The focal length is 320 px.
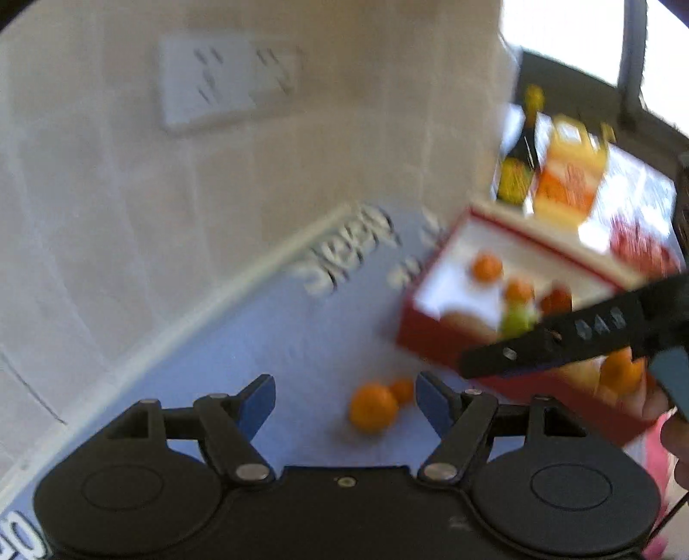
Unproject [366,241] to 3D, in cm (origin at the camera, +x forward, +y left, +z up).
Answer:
(43.8, -2.9, 7.7)

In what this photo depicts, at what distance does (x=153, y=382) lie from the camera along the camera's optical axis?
256 millimetres

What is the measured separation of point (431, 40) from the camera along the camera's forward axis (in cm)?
30.8

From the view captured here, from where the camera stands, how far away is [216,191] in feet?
0.914

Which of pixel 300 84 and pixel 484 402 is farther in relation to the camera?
pixel 300 84

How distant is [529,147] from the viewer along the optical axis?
1.740 ft

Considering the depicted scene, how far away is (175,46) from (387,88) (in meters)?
0.311

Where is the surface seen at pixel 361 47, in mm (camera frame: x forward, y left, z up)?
(358, -24, 360)

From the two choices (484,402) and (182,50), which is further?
(182,50)

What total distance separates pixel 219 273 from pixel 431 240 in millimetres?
292

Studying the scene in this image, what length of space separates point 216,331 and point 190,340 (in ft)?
0.097

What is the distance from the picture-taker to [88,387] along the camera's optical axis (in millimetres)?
210

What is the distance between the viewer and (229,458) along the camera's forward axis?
6.2 cm

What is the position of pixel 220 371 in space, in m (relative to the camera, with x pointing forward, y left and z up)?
(0.282, 0.118, -0.070)

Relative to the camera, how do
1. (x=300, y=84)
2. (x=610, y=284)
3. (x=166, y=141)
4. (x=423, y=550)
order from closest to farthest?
(x=423, y=550)
(x=166, y=141)
(x=300, y=84)
(x=610, y=284)

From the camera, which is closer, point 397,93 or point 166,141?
point 166,141

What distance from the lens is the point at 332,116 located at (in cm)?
38.3

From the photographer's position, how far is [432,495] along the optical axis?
0.051m

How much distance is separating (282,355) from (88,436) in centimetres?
21.6

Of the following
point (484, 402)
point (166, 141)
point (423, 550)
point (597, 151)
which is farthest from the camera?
point (597, 151)

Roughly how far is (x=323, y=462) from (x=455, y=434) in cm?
19.5

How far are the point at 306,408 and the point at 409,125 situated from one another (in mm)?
390

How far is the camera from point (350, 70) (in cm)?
36.8
